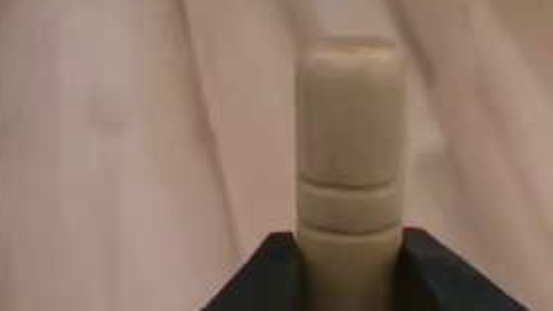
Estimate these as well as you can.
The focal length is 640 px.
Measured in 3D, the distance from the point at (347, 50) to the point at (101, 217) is 30 centimetres.
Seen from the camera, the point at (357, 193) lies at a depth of 9 centimetres.
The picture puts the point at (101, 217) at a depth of 37 centimetres.
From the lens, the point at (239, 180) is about 37 centimetres away.
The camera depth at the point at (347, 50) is 9 centimetres.
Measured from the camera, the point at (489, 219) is 35 centimetres away.
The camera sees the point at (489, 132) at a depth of 38 centimetres.
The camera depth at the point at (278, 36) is 43 centimetres.
